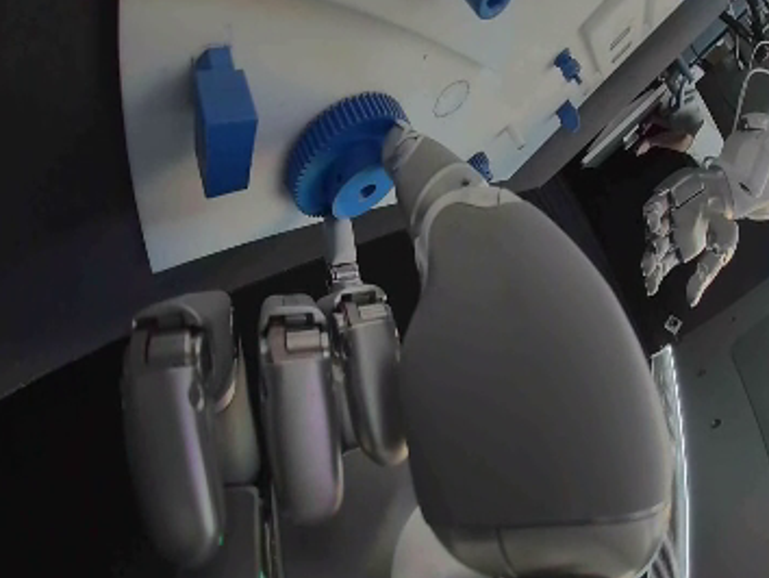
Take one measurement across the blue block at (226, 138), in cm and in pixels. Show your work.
Physical span: about 3.1 cm
Edge pixels: (221, 46), (229, 191)
Apparent span = sqrt((229 - 221)^2 + (191 - 46)^2) = 145 px
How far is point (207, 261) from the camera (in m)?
0.13
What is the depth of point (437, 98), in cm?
14.3
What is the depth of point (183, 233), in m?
0.10
